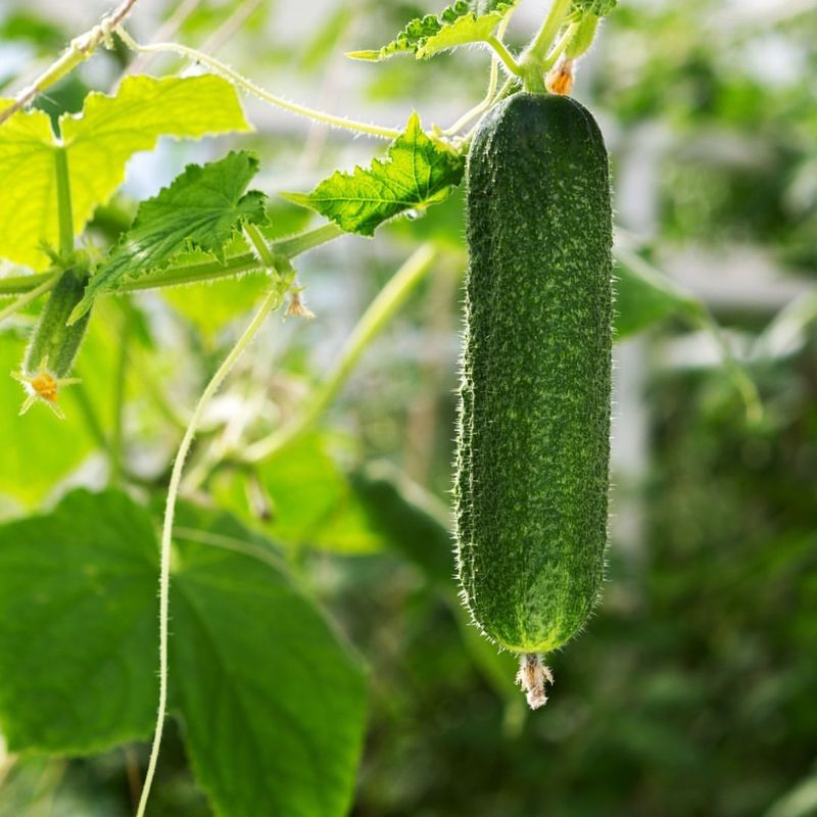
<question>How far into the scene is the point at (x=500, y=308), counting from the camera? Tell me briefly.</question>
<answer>Looks like 456 millimeters.</answer>
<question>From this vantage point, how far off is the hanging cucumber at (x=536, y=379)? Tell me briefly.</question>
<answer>It's roughly 452 millimeters from the lens.</answer>
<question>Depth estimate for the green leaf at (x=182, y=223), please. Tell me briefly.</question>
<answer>I'd estimate 493 millimeters.</answer>
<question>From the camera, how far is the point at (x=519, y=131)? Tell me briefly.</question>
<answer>Roughly 468 millimeters from the viewpoint.</answer>
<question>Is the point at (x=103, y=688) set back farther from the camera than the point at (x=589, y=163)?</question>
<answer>yes</answer>
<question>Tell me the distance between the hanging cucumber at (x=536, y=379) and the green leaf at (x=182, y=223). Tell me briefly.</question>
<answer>roughly 104 millimeters</answer>
